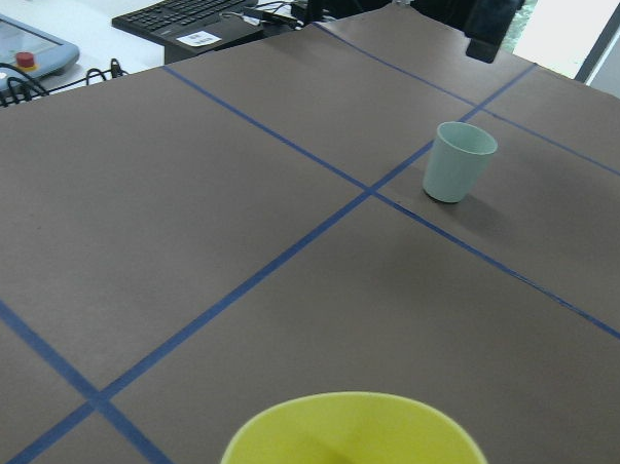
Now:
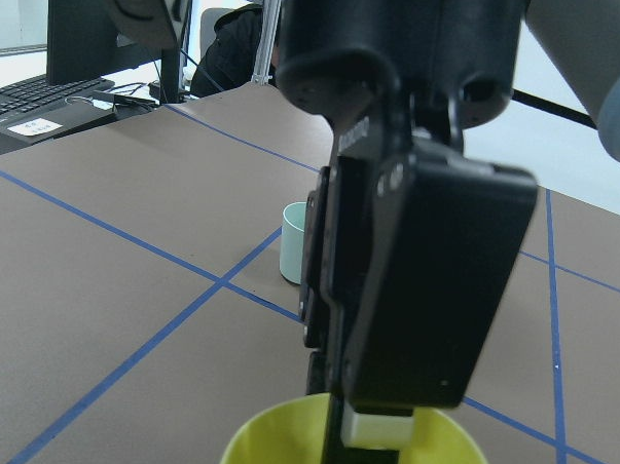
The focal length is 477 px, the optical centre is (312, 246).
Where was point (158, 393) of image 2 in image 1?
[322, 273]
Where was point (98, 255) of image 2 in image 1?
[265, 155]
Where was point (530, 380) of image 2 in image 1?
out of view
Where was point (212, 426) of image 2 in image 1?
[367, 306]
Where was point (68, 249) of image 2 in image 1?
[240, 148]
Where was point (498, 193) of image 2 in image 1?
moved
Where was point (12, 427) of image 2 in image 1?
[214, 280]
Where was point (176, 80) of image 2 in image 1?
out of view
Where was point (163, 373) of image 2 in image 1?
[325, 258]
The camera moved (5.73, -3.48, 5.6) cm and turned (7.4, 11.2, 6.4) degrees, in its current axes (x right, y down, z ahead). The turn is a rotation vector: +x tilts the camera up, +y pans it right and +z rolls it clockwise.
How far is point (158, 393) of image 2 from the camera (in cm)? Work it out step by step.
In image 1: (322, 273)
Lens distortion: small
With the camera's turn undone = (322, 273) rotated by (-7.4, -11.2, -6.4) degrees = (234, 341)
Shift in x = 234 − 158 = 76 px
Pixels from centre = 234 − 312 = -78 px
Depth = (focal length × move right − pixels from centre × move ahead) ÷ shift = (477 × 5.73 − (-78) × 5.6) ÷ 76 = (2733.21 − (-436.8)) ÷ 76 = 3170.01 ÷ 76 = 41.7 cm
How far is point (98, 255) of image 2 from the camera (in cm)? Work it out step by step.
In image 1: (265, 155)
Lens distortion: small
With the camera's turn undone = (265, 155) rotated by (-7.4, -11.2, -6.4) degrees = (163, 227)
Shift in x = 163 − 98 = 65 px
Pixels from centre = 163 − 312 = -149 px
Depth = (focal length × move right − pixels from centre × move ahead) ÷ shift = (477 × 5.73 − (-149) × 5.6) ÷ 65 = (2733.21 − (-834.4)) ÷ 65 = 3567.61 ÷ 65 = 54.9 cm
